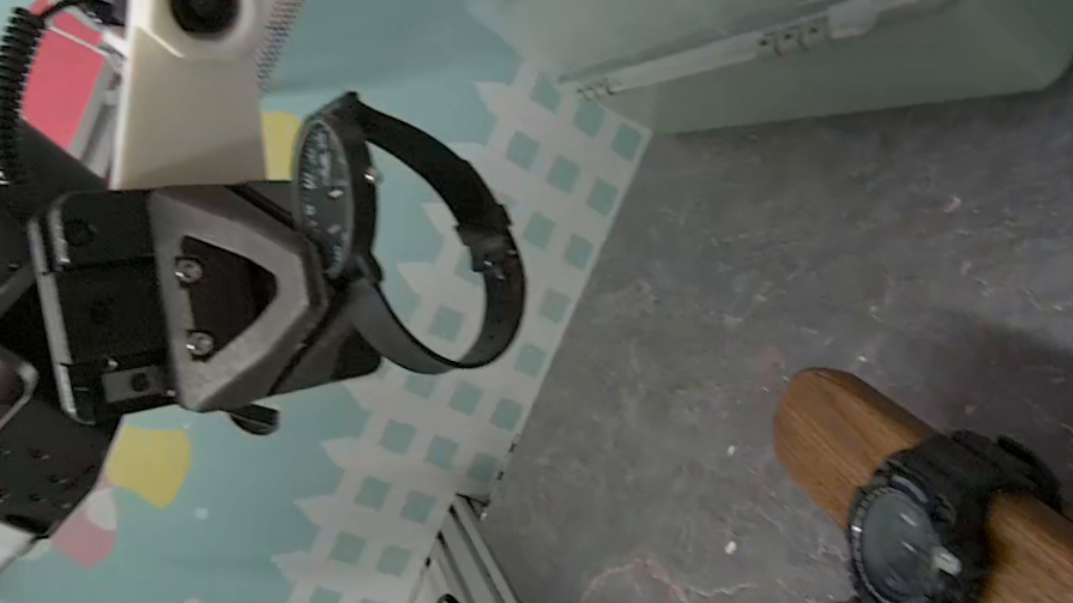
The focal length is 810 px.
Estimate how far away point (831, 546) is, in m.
0.426
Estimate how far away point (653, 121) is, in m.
0.691
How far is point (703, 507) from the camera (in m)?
0.526
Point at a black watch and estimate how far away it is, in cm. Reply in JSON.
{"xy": [344, 132], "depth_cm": 20.4}
